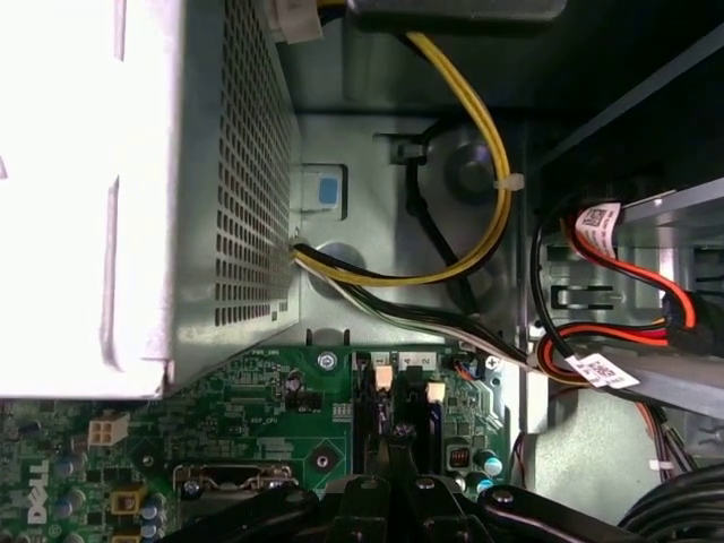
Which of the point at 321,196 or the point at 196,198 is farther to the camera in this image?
the point at 321,196

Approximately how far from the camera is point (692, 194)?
4.53 inches

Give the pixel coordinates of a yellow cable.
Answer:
(488, 126)

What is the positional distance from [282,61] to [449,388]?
14.9 centimetres

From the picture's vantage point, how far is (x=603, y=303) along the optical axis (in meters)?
0.206

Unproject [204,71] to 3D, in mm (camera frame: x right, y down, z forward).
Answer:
(-23, -31, 67)

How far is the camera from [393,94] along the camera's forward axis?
0.191 meters

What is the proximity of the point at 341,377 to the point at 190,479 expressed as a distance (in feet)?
0.253

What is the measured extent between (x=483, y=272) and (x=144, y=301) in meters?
0.177

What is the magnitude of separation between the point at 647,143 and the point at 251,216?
117 millimetres

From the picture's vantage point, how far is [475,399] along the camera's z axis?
198 mm

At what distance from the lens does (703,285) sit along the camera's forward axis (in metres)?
0.208

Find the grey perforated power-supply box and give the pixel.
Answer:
(215, 204)

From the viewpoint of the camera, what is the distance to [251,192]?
0.103 metres

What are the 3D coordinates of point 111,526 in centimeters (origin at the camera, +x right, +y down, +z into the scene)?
(-10.6, 10.6, 18.9)

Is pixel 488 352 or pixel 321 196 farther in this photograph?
pixel 321 196

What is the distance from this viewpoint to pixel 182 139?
0.058 m

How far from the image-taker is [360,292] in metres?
0.186
